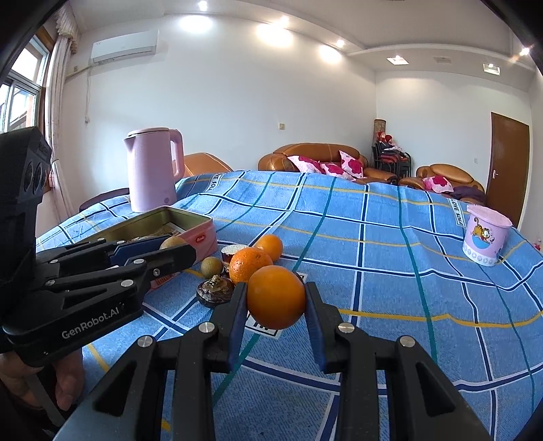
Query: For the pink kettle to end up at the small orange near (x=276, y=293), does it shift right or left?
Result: right
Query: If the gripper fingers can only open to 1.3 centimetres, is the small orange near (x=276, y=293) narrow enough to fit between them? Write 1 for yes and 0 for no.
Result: 0
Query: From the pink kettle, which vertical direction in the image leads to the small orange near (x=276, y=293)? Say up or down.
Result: down
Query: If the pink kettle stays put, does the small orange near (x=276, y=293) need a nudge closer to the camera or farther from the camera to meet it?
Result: farther
